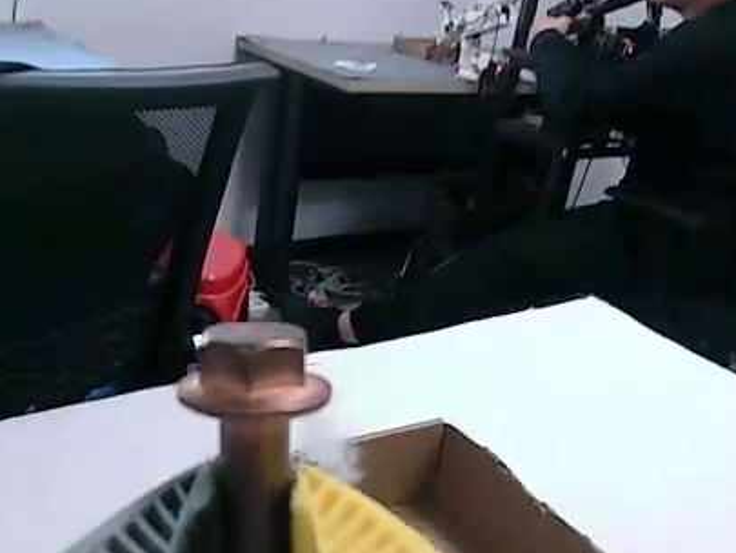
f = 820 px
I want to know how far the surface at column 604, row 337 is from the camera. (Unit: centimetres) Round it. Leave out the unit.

68

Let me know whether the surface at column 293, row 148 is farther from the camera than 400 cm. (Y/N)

N

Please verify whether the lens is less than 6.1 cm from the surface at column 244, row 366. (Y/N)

N

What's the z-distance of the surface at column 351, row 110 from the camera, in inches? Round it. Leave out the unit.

89

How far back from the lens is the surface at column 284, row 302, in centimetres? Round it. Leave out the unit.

220

